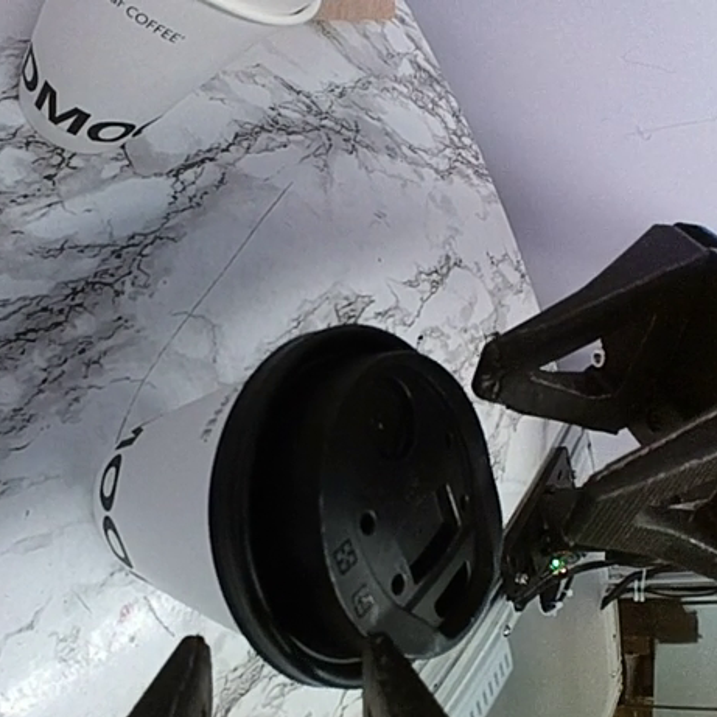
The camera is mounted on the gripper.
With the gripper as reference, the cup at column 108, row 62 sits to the left.
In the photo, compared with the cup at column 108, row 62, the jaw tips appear lower.
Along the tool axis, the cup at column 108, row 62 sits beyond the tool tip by 11.3 cm.
